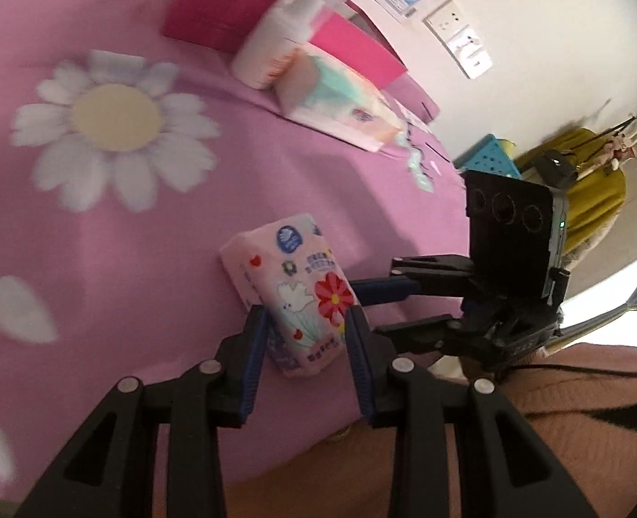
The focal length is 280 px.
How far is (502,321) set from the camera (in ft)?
0.41

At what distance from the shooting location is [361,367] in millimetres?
78

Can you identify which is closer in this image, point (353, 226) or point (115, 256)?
point (115, 256)

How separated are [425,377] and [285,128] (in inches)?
8.05

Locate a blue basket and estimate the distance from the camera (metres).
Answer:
(490, 153), 0.809 metres

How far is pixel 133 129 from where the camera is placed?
117mm

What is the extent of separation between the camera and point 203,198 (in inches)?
5.31

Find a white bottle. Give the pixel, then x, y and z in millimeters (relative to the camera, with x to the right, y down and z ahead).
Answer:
[271, 50], at (-37, -169, 177)

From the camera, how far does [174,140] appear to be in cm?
13.5

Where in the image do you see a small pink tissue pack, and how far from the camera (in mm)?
(295, 289), 116 mm

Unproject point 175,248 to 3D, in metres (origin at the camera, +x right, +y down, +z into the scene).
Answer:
(-0.065, -0.004, 0.115)

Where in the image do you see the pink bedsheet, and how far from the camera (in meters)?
(90, 254), 0.087 meters

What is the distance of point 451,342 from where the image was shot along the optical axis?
119 mm

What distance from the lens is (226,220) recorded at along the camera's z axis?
0.458 ft

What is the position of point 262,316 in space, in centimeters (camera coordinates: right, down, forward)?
(-2.1, 2.1, 10.0)

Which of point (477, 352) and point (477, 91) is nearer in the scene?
point (477, 352)

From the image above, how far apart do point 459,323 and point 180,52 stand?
0.28m

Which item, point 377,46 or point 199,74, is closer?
point 199,74

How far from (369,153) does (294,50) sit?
144mm

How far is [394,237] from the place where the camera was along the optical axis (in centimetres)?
24.7

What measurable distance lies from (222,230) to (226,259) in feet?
0.07
